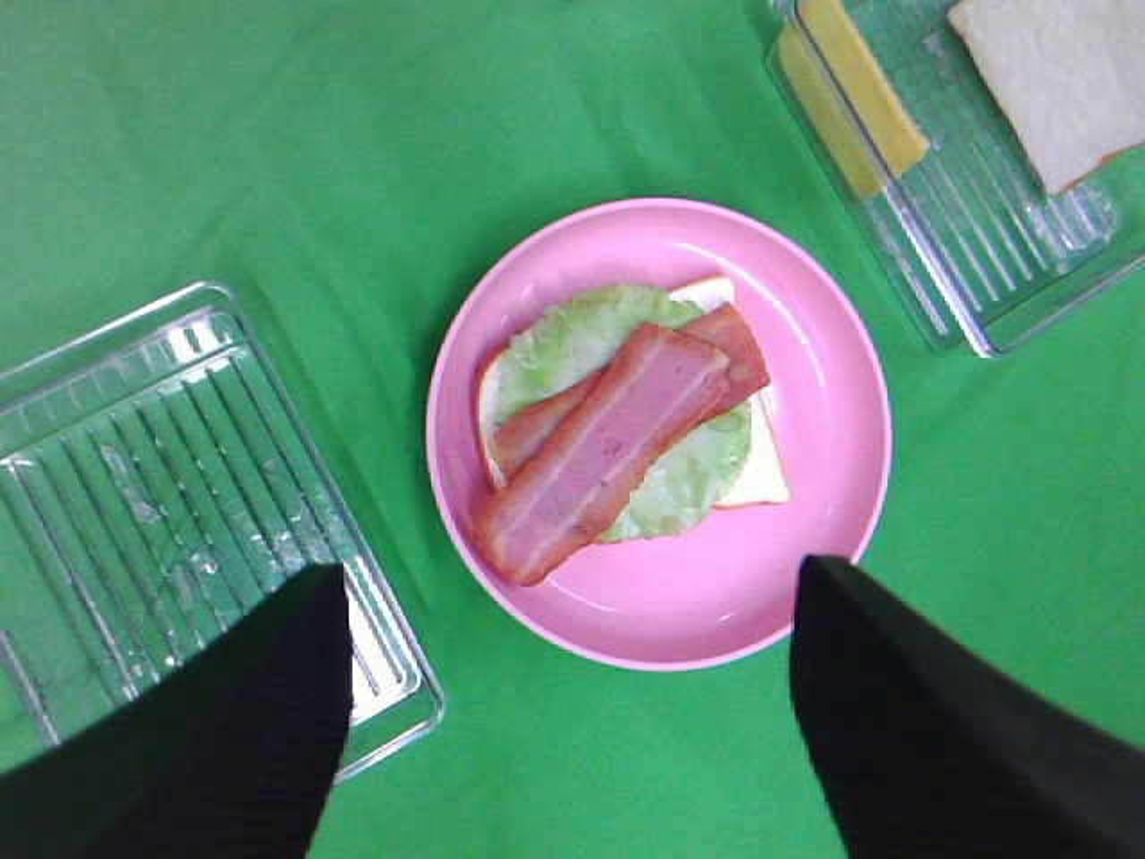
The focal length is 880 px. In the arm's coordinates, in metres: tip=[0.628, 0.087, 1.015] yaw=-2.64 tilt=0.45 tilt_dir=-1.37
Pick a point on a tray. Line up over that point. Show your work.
Tray: pixel (169, 491)
Where the gripper would land: (468, 502)
Error right in the picture: about -0.128 m
Error up in the picture: about 0.003 m
Picture right, in the arm's axes = (cos(yaw), sin(yaw)) = (cos(-2.64), sin(-2.64)) = (-0.877, -0.481)
Picture up, in the arm's axes = (-sin(yaw), cos(yaw)) = (0.481, -0.877)
Move = error right * picture right + error up * picture up = -0.128 * (-0.877, -0.481) + 0.003 * (0.481, -0.877) = (0.114, 0.059) m
Goal = tip + move = (0.628, 0.087) + (0.114, 0.059) = (0.742, 0.146) m
Length of the move = sqrt(0.114^2 + 0.059^2) = 0.128 m
Lined up to begin with (within 0.02 m)? 0.128 >= 0.02, so no
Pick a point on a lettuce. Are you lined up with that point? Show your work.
Lettuce: pixel (578, 335)
Where the gripper would land: (468, 502)
Error right in the picture: about 0.046 m
Error up in the picture: about 0.074 m
Picture right, in the arm's axes = (cos(yaw), sin(yaw)) = (cos(-2.64), sin(-2.64)) = (-0.877, -0.481)
Picture up, in the arm's axes = (-sin(yaw), cos(yaw)) = (0.481, -0.877)
Move = error right * picture right + error up * picture up = 0.046 * (-0.877, -0.481) + 0.074 * (0.481, -0.877) = (-0.005, -0.087) m
Goal = tip + move = (0.628, 0.087) + (-0.005, -0.087) = (0.623, 0.000) m
Length of the move = sqrt((-0.005)^2 + (-0.087)^2) = 0.087 m
Lined up (within 0.02 m)? 0.087 >= 0.02, so no
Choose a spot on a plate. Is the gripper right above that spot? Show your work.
Plate: pixel (702, 598)
Where the gripper would land: (468, 502)
Error right in the picture: about 0.109 m
Error up in the picture: about -0.045 m
Picture right, in the arm's axes = (cos(yaw), sin(yaw)) = (cos(-2.64), sin(-2.64)) = (-0.877, -0.481)
Picture up, in the arm's axes = (-sin(yaw), cos(yaw)) = (0.481, -0.877)
Move = error right * picture right + error up * picture up = 0.109 * (-0.877, -0.481) + (-0.045) * (0.481, -0.877) = (-0.117, -0.013) m
Goal = tip + move = (0.628, 0.087) + (-0.117, -0.013) = (0.511, 0.074) m
Length of the move = sqrt((-0.117)^2 + (-0.013)^2) = 0.118 m
Lined up (within 0.02 m)? 0.118 >= 0.02, so no
